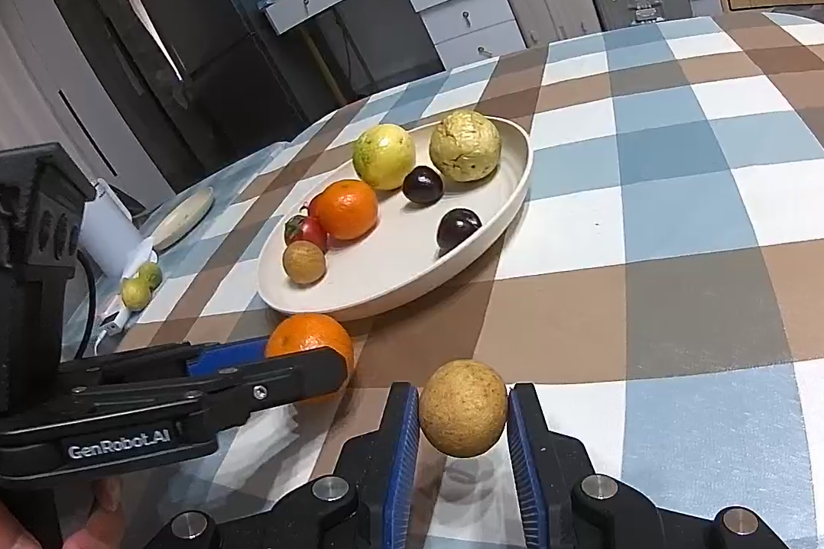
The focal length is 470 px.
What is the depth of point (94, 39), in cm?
185.4
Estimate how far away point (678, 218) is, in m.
0.212
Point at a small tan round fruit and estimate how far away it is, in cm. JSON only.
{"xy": [464, 418], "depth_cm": 11.6}
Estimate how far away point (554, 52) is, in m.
0.465
